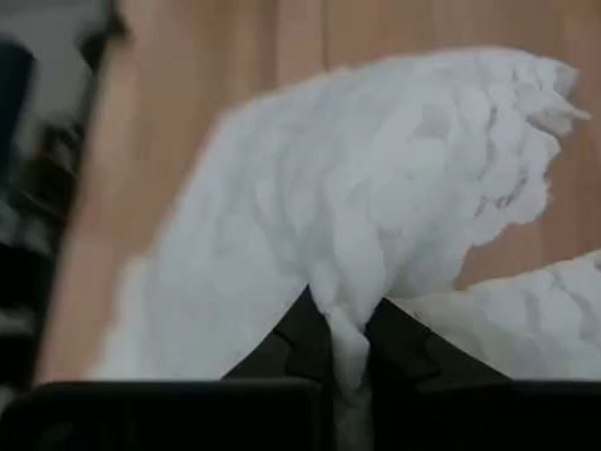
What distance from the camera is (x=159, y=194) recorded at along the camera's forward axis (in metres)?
0.335

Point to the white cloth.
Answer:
[346, 328]

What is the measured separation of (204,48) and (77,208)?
190 millimetres

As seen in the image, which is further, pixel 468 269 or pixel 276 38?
pixel 276 38

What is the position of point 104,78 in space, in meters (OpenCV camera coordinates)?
(-0.195, -0.147, 0.398)

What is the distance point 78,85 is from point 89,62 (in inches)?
1.20

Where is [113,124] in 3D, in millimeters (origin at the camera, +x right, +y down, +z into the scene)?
(-175, -94, 372)

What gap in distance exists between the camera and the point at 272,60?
1.188 feet

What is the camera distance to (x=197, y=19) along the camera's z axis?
0.400 m

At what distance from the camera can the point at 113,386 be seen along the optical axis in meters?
0.034

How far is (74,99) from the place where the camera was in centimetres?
39.6

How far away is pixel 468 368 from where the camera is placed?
6.0cm

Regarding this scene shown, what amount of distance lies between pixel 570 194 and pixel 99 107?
403 mm

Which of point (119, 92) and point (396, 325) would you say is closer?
point (396, 325)

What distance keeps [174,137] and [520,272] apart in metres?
0.290

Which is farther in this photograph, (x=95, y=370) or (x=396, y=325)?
(x=95, y=370)

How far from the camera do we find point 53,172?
34.2 cm

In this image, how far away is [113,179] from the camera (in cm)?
35.0
